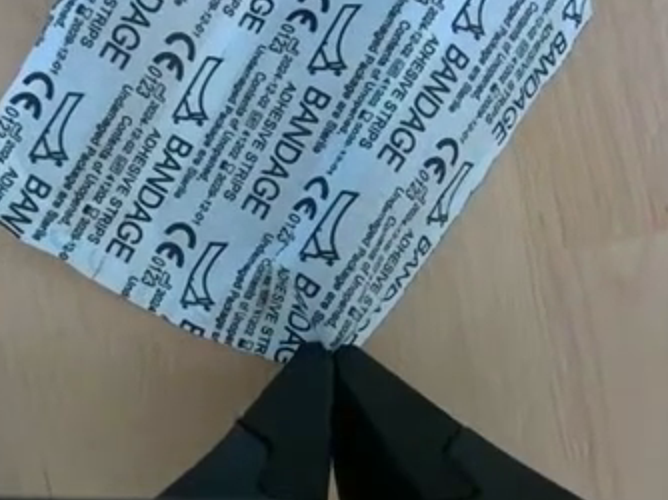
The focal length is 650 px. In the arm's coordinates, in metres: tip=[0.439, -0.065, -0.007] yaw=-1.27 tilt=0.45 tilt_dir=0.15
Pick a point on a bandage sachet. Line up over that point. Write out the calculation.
Bandage sachet: pixel (273, 113)
Going straight down, the gripper lands at: (325, 371)
Gap right in the image ≈ -0.010 m
Gap up in the image ≈ 0.043 m
Image right, in the arm's axes = (cos(yaw), sin(yaw)) = (cos(-1.27), sin(-1.27)) = (0.296, -0.955)
Image up, in the arm's axes = (-sin(yaw), cos(yaw)) = (0.955, 0.296)
Move = gap right × image right + gap up × image up = -0.010 × (0.296, -0.955) + 0.043 × (0.955, 0.296) = (0.038, 0.022) m
New position = tip + move = (0.439, -0.065) + (0.038, 0.022) = (0.477, -0.043) m
Distance to move = √(0.038² + 0.022²) = 0.044 m
Already lined up (within 0.02 m)? 0.044 ≥ 0.02, so no
